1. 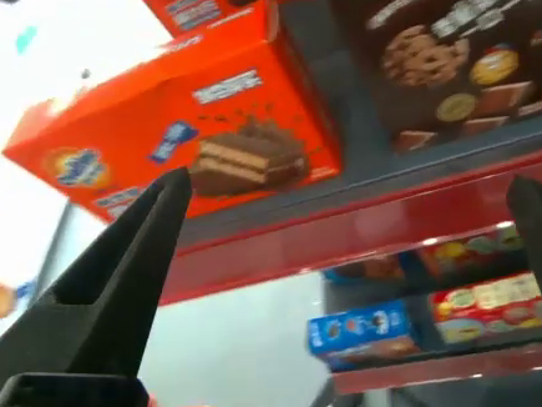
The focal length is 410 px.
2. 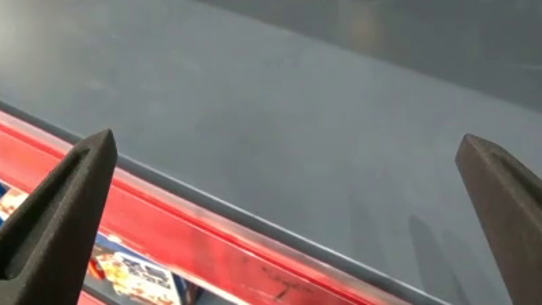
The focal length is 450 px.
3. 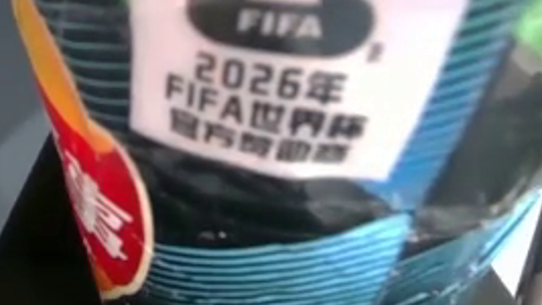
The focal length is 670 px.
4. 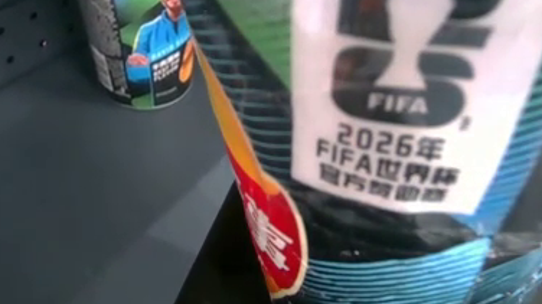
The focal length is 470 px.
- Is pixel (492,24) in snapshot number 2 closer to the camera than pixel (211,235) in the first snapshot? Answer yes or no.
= No
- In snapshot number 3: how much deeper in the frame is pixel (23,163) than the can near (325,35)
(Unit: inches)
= 11.1
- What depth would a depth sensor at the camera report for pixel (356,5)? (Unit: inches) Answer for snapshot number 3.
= 1.7
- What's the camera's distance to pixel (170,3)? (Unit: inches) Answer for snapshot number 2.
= 13.1
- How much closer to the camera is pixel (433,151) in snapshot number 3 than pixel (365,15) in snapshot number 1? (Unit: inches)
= 4.0
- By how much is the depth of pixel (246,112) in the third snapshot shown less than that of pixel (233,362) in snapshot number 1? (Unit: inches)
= 42.1
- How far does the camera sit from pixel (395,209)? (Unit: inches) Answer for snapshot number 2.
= 9.5
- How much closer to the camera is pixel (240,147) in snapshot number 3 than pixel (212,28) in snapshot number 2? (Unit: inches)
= 10.5
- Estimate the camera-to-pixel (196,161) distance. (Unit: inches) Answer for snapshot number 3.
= 2.0
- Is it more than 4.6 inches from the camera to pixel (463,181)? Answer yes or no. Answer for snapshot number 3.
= No
